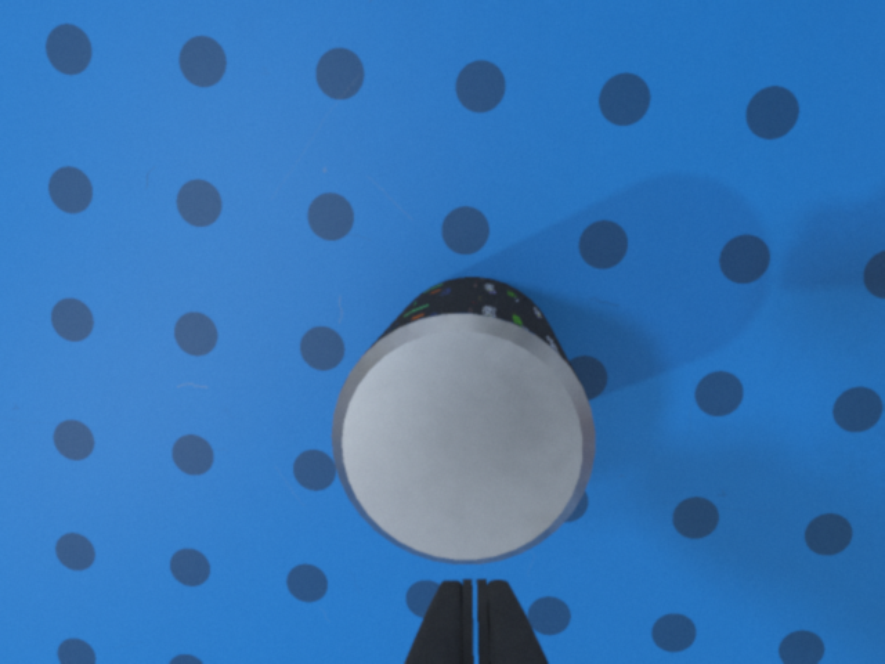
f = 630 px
Query: Give the up/down error between the gripper's forward axis and the can @ x=465, y=426, measured in the wrist camera view. Use m.
Result: up: 0.02 m
Query: lateral/vertical alignment correction for point x=13, y=89
Use m.
Result: left: 0.20 m, up: 0.11 m
Query: Compute the lateral displacement of point x=291, y=453 from the center of the fingertips. Use m.
Result: left: 0.08 m
